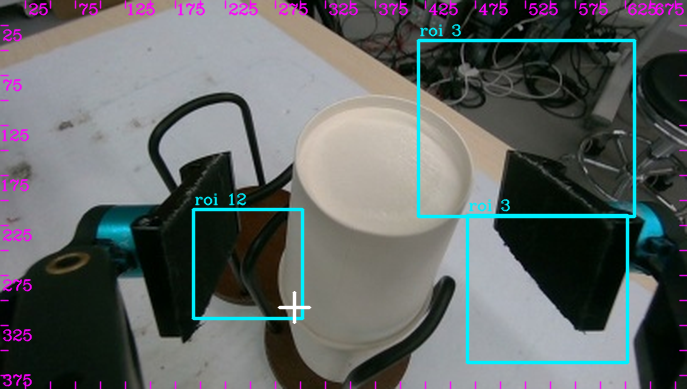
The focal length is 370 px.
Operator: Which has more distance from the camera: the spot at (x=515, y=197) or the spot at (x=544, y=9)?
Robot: spot at (x=544, y=9)
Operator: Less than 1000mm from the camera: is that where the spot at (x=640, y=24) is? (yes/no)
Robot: no
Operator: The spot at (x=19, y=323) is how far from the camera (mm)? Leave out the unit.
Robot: 52
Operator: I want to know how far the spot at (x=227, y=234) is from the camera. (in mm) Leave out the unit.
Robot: 101
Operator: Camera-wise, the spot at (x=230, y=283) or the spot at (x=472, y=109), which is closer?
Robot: spot at (x=230, y=283)
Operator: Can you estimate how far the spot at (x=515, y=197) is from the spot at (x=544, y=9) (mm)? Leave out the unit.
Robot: 1658
